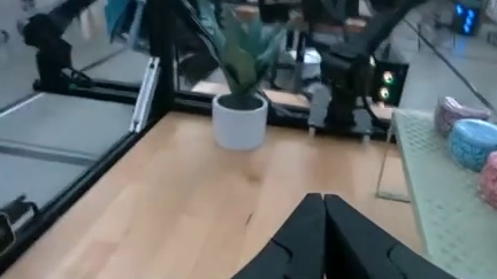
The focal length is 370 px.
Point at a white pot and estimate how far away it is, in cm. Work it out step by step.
Pixel: (239, 125)
Edge pixels: (212, 122), (265, 124)
Size in the image = √((265 - 212)² + (124 - 122)²) = 53 px
True size ≈ 8.9 cm
Depth = focal length × true size / size in the image = 370 × 8.9 / 53 = 62.1 cm
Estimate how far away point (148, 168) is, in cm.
57.3
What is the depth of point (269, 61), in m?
0.587
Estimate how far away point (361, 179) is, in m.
0.606
